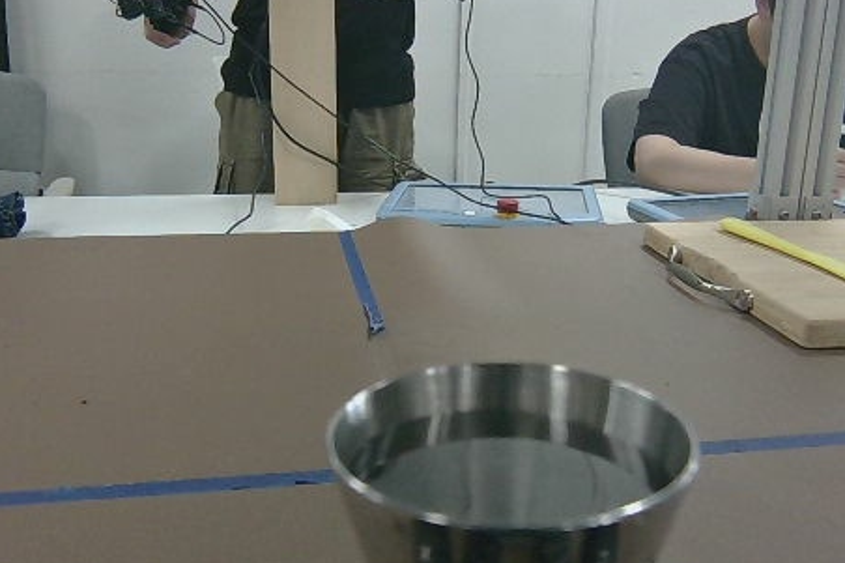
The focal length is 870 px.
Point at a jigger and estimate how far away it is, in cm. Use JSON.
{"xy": [511, 490], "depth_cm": 20.4}
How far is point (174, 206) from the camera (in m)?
1.299
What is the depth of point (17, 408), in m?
0.395
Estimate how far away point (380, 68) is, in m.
1.649
